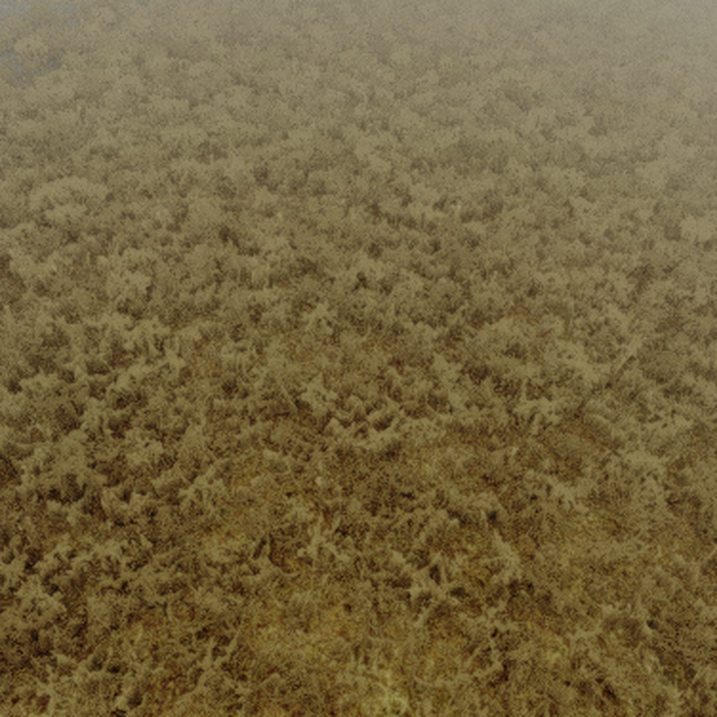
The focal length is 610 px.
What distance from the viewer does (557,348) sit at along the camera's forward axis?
8.65 meters

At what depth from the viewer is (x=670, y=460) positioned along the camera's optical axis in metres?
7.74

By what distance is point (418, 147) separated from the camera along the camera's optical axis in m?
12.2

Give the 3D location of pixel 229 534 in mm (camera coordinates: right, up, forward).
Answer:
(-1403, -1916, 7002)

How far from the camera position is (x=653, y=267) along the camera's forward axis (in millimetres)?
10338

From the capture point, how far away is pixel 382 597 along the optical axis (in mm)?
6627

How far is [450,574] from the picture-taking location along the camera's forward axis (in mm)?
6728

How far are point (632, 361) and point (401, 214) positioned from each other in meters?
4.58

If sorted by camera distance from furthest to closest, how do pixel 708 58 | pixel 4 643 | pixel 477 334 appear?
pixel 708 58
pixel 477 334
pixel 4 643

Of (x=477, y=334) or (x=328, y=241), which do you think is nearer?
(x=477, y=334)

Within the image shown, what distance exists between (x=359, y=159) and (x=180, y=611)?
8550mm

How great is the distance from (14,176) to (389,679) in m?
10.3

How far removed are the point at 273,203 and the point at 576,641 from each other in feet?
26.3

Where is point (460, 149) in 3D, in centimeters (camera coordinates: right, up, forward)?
(218, 446, 1255)

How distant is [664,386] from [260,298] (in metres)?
5.85

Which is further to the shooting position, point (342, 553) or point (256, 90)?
point (256, 90)

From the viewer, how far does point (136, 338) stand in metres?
8.20

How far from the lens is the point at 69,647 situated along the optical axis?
612 cm

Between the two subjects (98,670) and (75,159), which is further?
(75,159)

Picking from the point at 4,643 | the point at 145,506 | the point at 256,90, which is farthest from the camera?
the point at 256,90

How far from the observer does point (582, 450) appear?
761 cm

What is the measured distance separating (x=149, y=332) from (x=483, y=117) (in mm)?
9268

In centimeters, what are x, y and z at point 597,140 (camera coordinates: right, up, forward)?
(503, 459, 1223)
